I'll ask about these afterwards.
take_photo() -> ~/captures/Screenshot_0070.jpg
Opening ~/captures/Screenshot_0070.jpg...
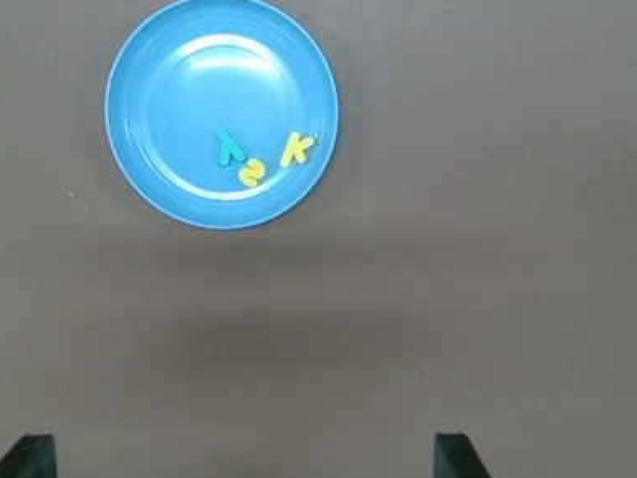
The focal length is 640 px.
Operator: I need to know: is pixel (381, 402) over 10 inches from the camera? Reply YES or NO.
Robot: YES.
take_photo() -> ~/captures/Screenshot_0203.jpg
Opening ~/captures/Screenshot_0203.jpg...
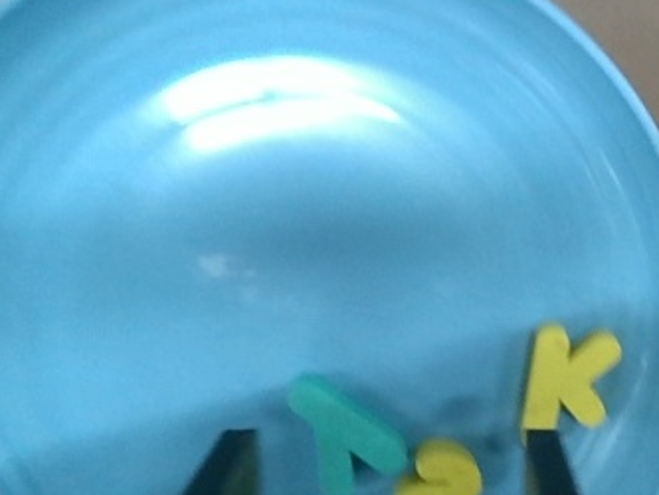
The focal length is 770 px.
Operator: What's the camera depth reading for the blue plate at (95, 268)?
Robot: About 7.8 inches.
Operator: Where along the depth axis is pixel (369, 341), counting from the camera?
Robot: About 7.9 inches.
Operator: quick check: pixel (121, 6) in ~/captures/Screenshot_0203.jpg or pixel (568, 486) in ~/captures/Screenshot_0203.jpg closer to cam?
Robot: Pixel (568, 486) in ~/captures/Screenshot_0203.jpg.
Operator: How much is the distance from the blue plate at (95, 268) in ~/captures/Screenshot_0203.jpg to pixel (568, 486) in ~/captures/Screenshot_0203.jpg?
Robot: About 4.9 inches.
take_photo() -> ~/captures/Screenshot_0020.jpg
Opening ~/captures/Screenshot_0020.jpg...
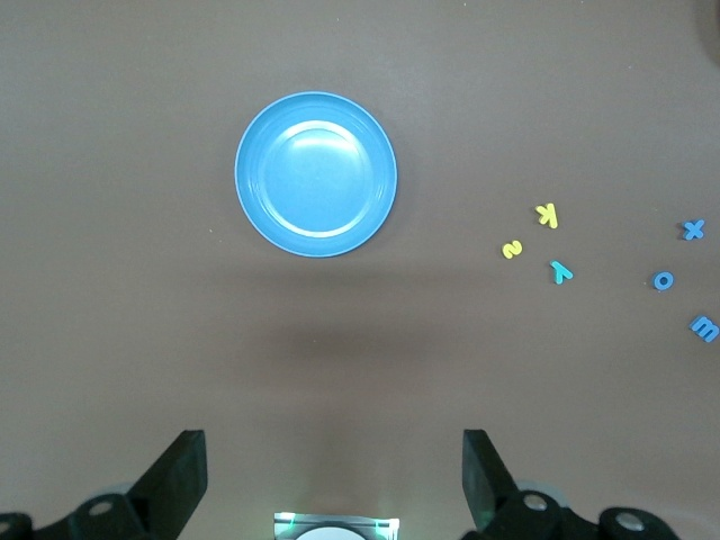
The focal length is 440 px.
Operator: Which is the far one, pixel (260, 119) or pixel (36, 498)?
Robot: Pixel (36, 498).
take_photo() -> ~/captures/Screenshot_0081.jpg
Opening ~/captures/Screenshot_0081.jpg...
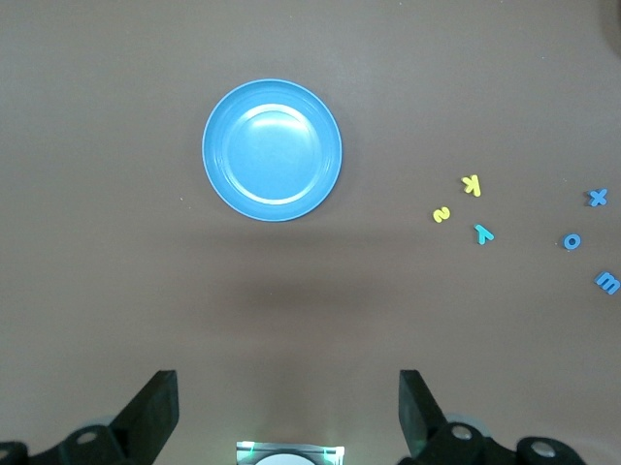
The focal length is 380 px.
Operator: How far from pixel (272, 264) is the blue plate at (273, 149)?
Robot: About 7.0 inches.
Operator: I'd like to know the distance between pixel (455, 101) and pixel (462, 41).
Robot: About 3.1 inches.
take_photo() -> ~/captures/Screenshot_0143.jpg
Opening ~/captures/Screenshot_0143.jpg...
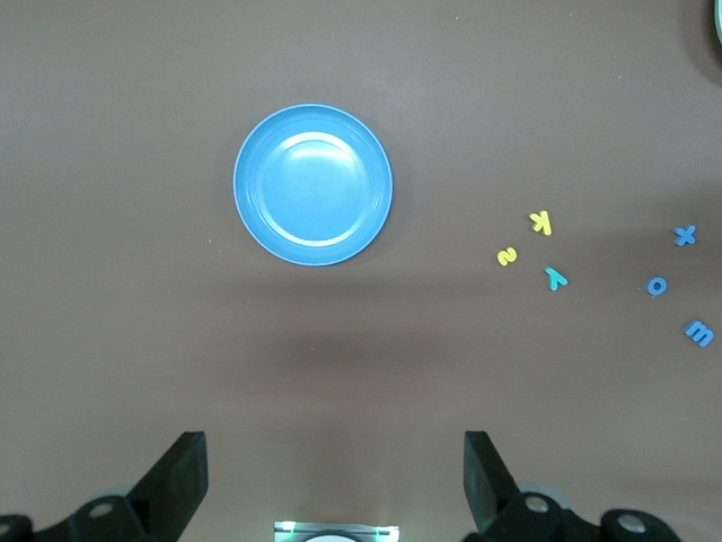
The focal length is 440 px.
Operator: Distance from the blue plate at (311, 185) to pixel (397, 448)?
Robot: About 15.6 inches.
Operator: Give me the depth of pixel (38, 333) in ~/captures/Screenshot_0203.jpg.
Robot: About 7.9 inches.
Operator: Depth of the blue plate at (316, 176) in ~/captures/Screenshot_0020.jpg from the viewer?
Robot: About 21.7 inches.
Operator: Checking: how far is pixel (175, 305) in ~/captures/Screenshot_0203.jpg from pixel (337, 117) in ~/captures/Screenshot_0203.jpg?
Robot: About 2.4 inches.
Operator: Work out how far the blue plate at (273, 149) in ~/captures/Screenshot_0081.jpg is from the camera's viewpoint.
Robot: About 21.6 inches.
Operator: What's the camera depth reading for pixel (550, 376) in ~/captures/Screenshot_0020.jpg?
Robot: About 24.2 inches.
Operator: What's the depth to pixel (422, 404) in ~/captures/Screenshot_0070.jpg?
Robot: About 24.4 inches.
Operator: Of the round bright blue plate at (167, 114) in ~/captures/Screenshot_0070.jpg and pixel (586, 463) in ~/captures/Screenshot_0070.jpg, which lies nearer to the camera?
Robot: The round bright blue plate at (167, 114) in ~/captures/Screenshot_0070.jpg.
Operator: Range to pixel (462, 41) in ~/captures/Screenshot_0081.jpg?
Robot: About 20.4 inches.
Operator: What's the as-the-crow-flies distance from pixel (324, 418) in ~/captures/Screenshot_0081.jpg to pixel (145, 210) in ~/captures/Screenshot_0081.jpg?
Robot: About 18.1 inches.
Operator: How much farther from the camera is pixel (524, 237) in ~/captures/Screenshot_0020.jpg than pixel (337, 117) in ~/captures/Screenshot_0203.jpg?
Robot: 15.0 inches.
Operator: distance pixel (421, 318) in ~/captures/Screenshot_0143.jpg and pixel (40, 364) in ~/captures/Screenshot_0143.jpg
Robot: About 21.5 inches.
